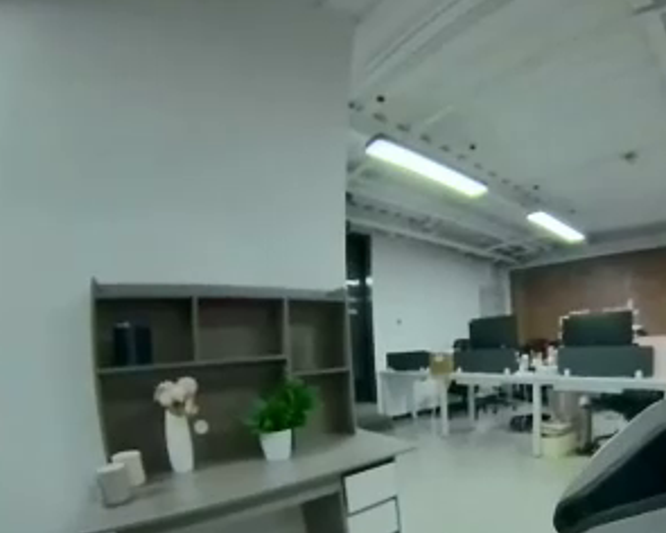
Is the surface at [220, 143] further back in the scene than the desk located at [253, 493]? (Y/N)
Y
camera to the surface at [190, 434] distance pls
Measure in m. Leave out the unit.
1.1
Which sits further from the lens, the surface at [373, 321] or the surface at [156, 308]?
surface at [373, 321]
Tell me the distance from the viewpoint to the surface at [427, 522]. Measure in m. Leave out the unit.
1.5
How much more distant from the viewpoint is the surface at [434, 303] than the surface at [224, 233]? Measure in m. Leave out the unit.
3.4
